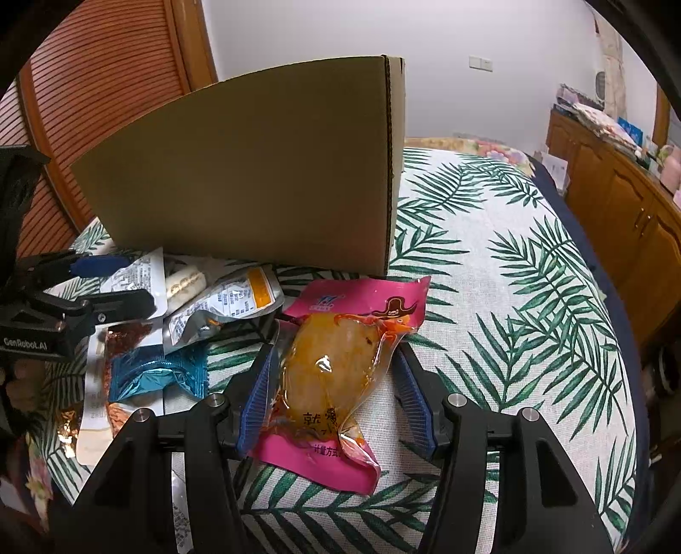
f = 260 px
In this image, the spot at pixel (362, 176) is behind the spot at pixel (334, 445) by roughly 21 millimetres.
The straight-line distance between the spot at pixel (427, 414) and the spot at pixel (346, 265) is 106 millimetres.
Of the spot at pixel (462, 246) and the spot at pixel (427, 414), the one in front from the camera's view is the spot at pixel (427, 414).
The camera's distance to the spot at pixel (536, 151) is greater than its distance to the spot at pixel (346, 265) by 1131 millimetres.
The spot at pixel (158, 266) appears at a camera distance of 164 millimetres.
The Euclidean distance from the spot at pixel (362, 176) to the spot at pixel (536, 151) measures 2083 millimetres.
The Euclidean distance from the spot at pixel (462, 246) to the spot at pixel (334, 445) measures 154 millimetres.
